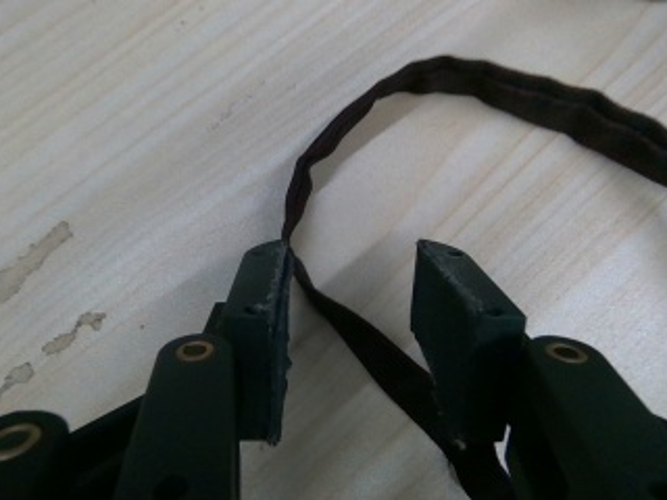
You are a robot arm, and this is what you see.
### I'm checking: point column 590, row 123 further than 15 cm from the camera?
no

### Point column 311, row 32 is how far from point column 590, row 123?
8.1 cm

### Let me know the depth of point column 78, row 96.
12.9 cm

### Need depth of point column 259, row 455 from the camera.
11.2 cm

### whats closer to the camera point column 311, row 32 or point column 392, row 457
point column 392, row 457

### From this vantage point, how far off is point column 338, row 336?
11.6 cm

